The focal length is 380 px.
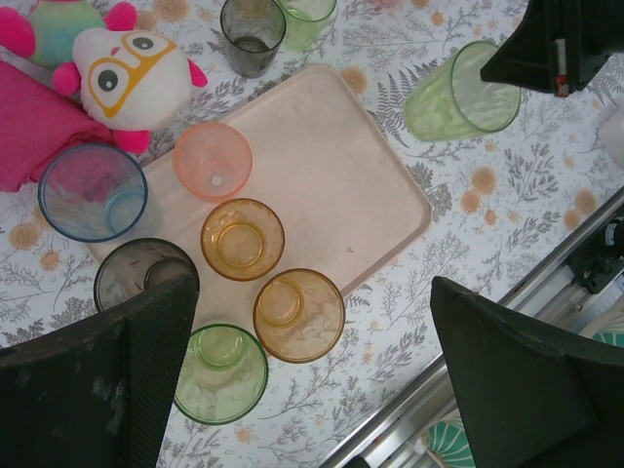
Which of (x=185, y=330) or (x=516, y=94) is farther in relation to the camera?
(x=516, y=94)

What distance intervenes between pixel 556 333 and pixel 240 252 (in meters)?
0.40

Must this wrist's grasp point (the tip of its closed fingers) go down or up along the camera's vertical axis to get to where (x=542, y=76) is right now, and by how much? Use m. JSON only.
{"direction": "up", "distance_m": 0.154}

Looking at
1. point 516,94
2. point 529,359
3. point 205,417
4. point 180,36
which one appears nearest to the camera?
point 529,359

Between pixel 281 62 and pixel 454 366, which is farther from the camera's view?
pixel 281 62

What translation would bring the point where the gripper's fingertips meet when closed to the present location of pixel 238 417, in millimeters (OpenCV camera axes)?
(-60, 134, 168)

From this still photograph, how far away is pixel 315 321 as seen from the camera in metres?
0.41

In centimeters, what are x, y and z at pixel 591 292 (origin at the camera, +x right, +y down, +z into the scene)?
(42.5, 8.7, 56.7)

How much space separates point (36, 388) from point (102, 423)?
0.084ft

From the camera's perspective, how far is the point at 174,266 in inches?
17.49

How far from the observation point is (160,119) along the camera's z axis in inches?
16.25

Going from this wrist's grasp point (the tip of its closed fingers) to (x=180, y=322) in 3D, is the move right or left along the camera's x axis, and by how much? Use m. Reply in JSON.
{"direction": "left", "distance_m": 0.045}

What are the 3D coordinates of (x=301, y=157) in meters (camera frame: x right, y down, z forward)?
(-0.008, -0.100, 0.496)

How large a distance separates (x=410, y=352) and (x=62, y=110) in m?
0.50

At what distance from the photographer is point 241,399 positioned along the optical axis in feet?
1.15

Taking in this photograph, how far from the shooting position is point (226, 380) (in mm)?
415

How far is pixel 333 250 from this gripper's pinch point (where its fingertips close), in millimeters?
345

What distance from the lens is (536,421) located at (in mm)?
78

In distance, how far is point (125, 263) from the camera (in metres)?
0.36

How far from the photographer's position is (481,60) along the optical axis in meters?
0.36

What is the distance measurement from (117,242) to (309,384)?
286mm

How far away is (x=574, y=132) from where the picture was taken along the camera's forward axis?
23.52 inches

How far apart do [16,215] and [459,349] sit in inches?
19.17

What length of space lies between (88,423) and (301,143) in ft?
1.48

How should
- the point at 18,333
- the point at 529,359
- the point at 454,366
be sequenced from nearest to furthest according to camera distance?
the point at 529,359 < the point at 454,366 < the point at 18,333

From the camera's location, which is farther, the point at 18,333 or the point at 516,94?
the point at 18,333

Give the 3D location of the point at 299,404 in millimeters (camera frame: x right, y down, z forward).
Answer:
(-10, 209, 469)
